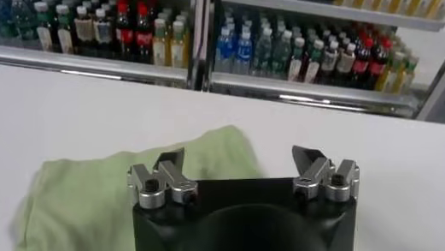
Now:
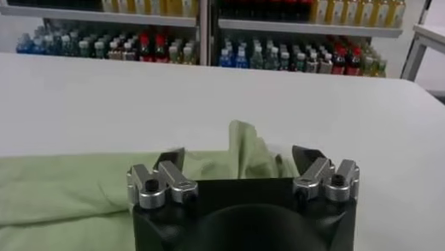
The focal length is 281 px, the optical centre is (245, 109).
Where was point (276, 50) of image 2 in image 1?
[289, 34]
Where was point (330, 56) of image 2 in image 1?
[353, 47]
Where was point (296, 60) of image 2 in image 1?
[312, 48]
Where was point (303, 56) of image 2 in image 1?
[321, 45]
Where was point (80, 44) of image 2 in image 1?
[37, 5]
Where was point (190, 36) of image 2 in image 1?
[182, 6]
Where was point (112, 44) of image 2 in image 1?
[80, 10]
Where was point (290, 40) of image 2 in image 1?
[305, 21]
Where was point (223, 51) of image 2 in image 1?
[223, 31]
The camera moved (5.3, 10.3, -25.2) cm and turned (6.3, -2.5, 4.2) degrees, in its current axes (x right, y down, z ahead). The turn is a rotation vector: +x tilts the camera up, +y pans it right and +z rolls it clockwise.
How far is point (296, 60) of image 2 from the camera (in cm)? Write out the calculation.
Match in image 1: (312, 48)
Lens distortion: small
With the camera's turn undone = (312, 48) rotated by (-6.3, 2.5, -4.2) degrees = (320, 74)
Parallax in x = 320 - 296 = 24 px
Pixels from centre = 320 - 245 = 75 px
Depth = (focal length × move right - pixels from centre × move ahead) / parallax = (281 × 5.3 - 75 × (-25.2)) / 24 = (1489.3 - (-1890)) / 24 = 3379.3 / 24 = 140.8 cm
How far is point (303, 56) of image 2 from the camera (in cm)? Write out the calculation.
Match in image 1: (321, 45)
Lens distortion: small
With the camera's turn undone = (321, 45) rotated by (-6.3, 2.5, -4.2) degrees = (329, 70)
Parallax in x = 329 - 303 = 26 px
Pixels from centre = 329 - 245 = 84 px
Depth = (focal length × move right - pixels from centre × move ahead) / parallax = (281 × 5.3 - 84 × (-25.2)) / 26 = (1489.3 - (-2116.8)) / 26 = 3606.1 / 26 = 138.7 cm
